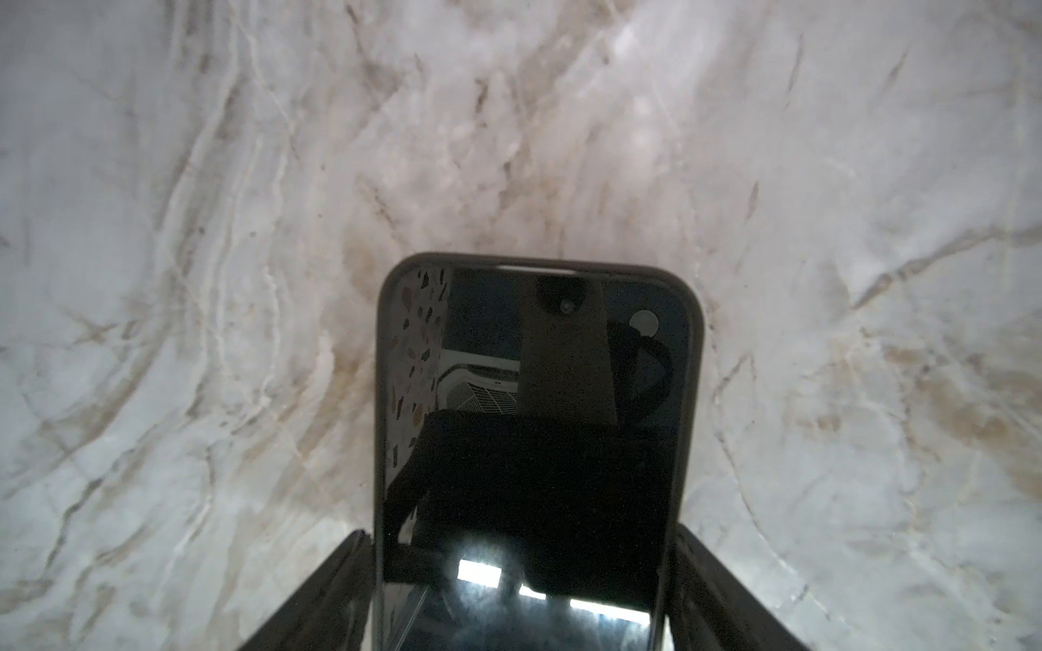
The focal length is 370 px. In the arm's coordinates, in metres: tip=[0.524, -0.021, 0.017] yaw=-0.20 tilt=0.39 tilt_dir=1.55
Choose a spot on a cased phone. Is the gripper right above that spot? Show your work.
Cased phone: pixel (536, 395)
Where the gripper would land: (510, 555)
Offset right in the picture ≈ 0.006 m
Offset up in the picture ≈ 0.040 m
Picture right, in the arm's axes = (cos(yaw), sin(yaw)) = (cos(-0.20), sin(-0.20)) = (0.980, -0.199)
Picture up, in the arm's axes = (-sin(yaw), cos(yaw)) = (0.199, 0.980)
Move = offset right * picture right + offset up * picture up = 0.006 * (0.980, -0.199) + 0.040 * (0.199, 0.980) = (0.014, 0.038) m
Target = tip + move = (0.524, -0.021) + (0.014, 0.038) = (0.538, 0.017) m
Length of the move = sqrt(0.014^2 + 0.038^2) = 0.040 m
Lined up (within 0.02 m)? 0.040 >= 0.02, so no
